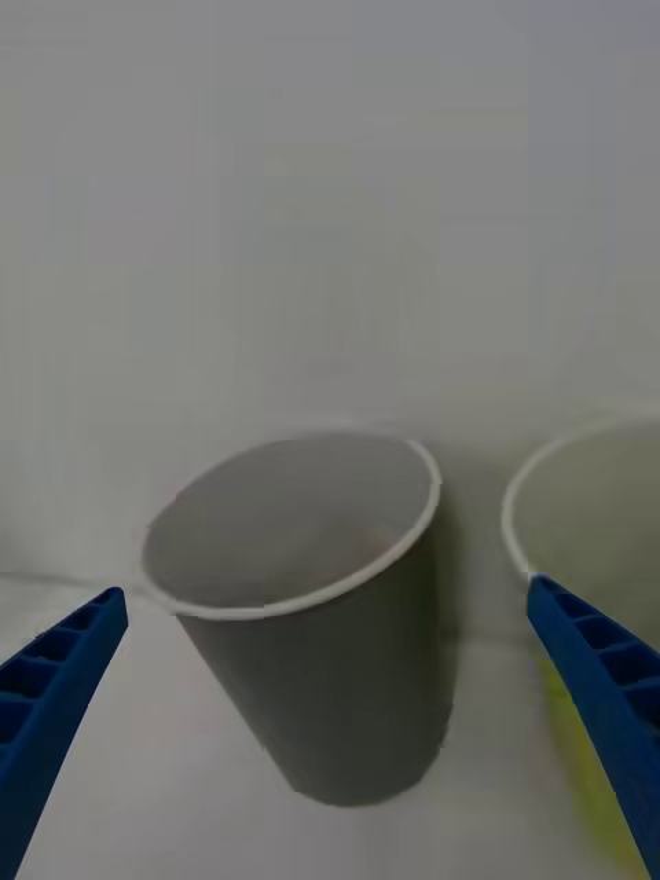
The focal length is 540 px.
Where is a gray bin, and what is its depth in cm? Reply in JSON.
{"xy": [330, 688], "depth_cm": 32.1}
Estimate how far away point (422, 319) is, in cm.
35.8
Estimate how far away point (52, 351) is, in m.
0.514
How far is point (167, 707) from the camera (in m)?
0.519
